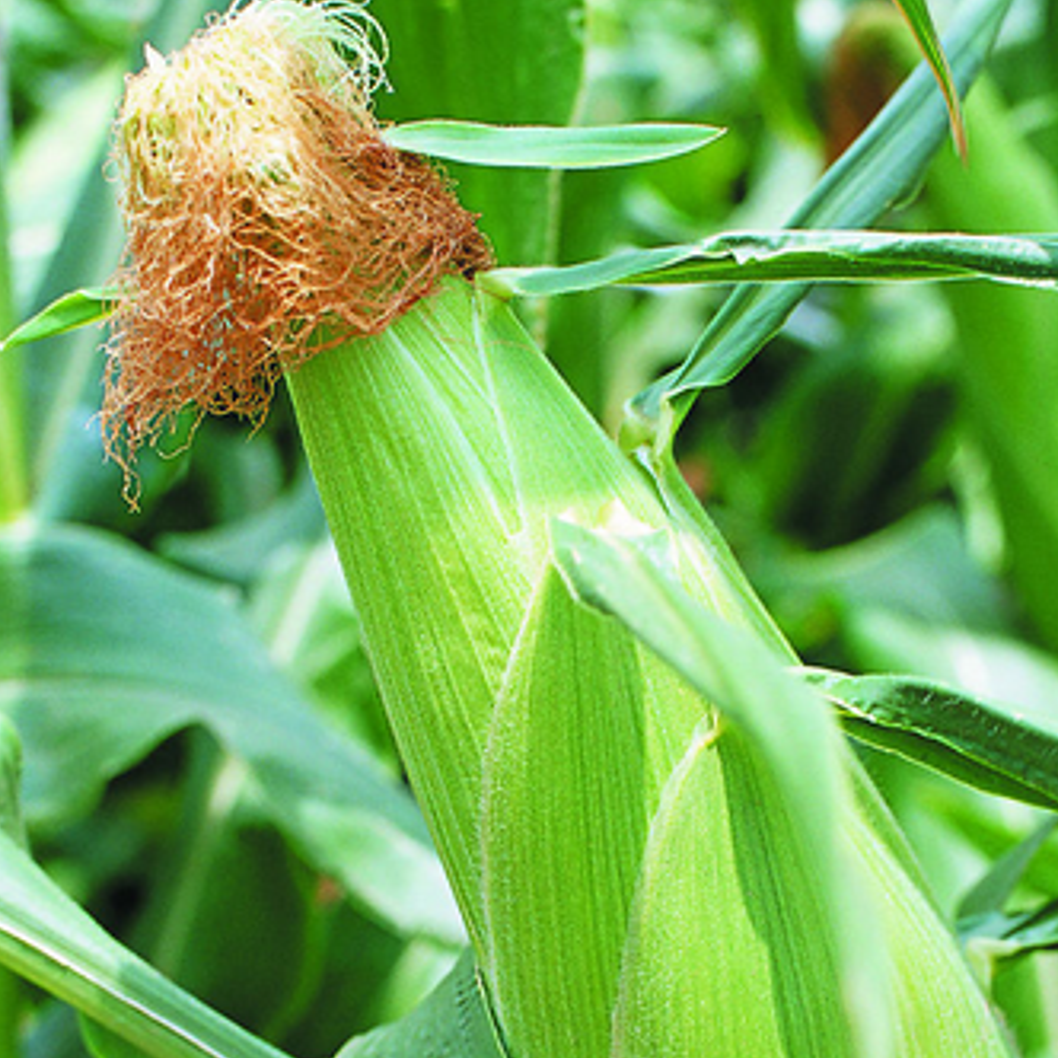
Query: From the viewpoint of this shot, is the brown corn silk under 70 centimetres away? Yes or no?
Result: yes
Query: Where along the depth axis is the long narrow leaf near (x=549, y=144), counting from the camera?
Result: around 35.0 centimetres
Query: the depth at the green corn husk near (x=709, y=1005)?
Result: around 36.2 centimetres
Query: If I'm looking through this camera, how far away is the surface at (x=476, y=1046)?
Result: around 38.3 centimetres
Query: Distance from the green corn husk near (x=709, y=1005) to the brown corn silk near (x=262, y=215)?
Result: around 14.3 centimetres
